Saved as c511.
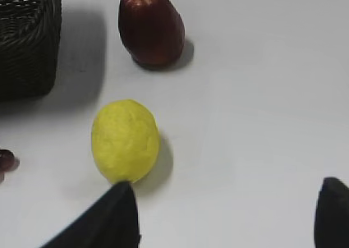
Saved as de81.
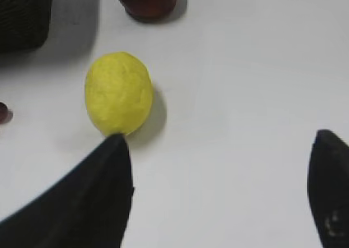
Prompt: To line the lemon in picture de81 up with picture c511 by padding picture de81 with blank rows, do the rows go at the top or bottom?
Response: Top.

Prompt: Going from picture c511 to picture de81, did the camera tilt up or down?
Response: Down.

